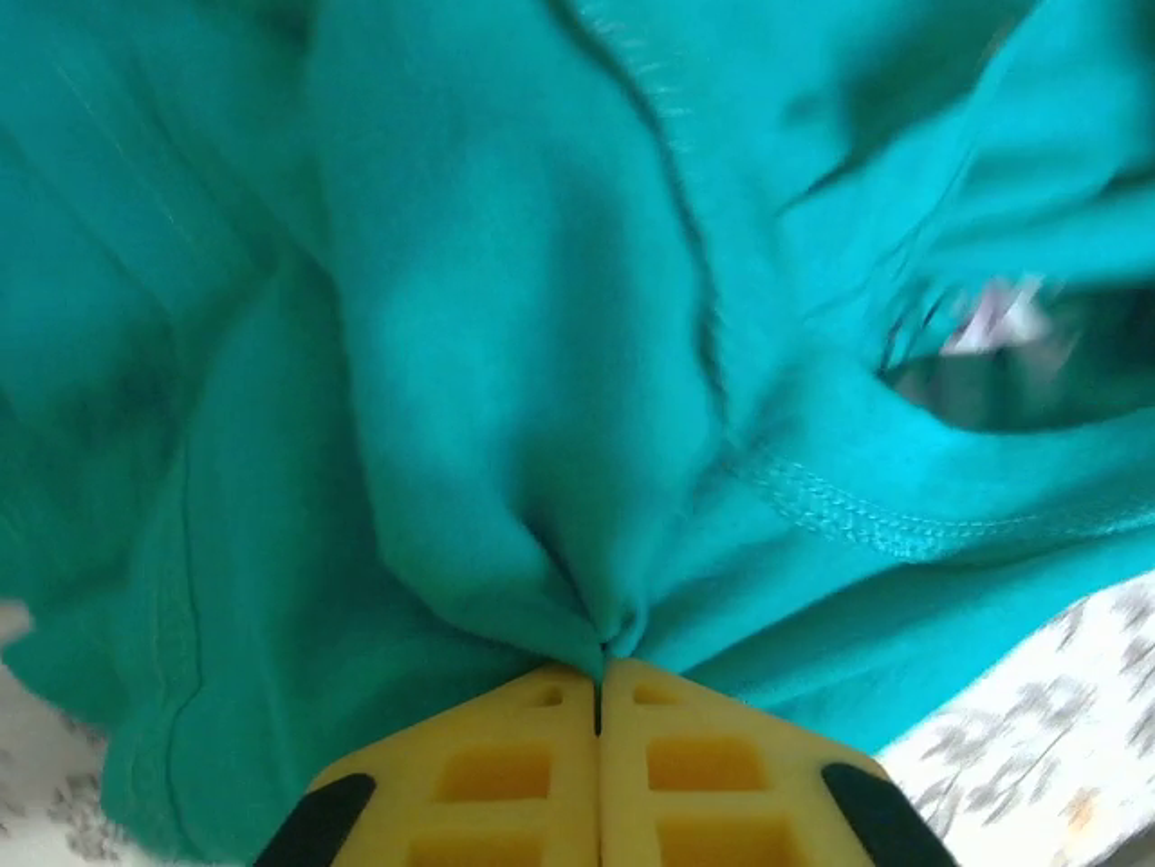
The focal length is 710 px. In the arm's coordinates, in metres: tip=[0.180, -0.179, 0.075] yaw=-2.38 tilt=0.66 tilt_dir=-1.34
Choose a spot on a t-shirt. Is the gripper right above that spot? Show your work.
T-shirt: at (452, 362)
Where the gripper would land: (550, 661)
Offset right in the image ≈ -0.017 m
Offset up in the image ≈ 0.048 m
Image right, in the arm's axes = (cos(yaw), sin(yaw)) = (cos(-2.38), sin(-2.38)) = (-0.724, -0.690)
Image up, in the arm's axes = (-sin(yaw), cos(yaw)) = (0.690, -0.724)
Move = offset right * image right + offset up * image up = -0.017 * (-0.724, -0.690) + 0.048 * (0.690, -0.724) = (0.045, -0.023) m
Goal = tip + move = (0.180, -0.179) + (0.045, -0.023) = (0.225, -0.202) m
Distance to move = sqrt(0.045^2 + (-0.023)^2) = 0.051 m
Lined up (within 0.02 m)? 0.051 >= 0.02, so no
